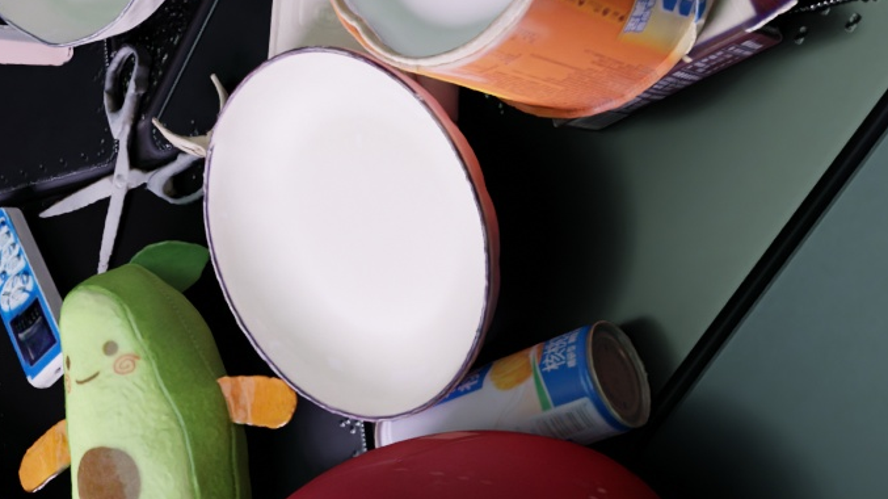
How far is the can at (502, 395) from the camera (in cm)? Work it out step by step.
Opposite edges: (375, 445), (639, 357)
True span across the view ~ 13.9 cm
Apparent span = sqrt((639 - 375)**2 + (445 - 357)**2) = 278 px
Focal length ~ 1200 px
Depth = focal length * true span / apparent span = 1200 * 13.9 / 278 = 60.0 cm
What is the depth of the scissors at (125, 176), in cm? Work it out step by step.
Opposite edges: (129, 45), (97, 272)
True span across the view ~ 15.1 cm
Apparent span = sqrt((129 - 97)**2 + (272 - 45)**2) = 229 px
Depth = focal length * true span / apparent span = 1200 * 15.1 / 229 = 79.1 cm
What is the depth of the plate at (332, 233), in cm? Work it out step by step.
Opposite edges: (350, 51), (350, 418)
True span across the view ~ 18.7 cm
Apparent span = 418 - 51 = 367 px
Depth = focal length * true span / apparent span = 1200 * 18.7 / 367 = 61.1 cm
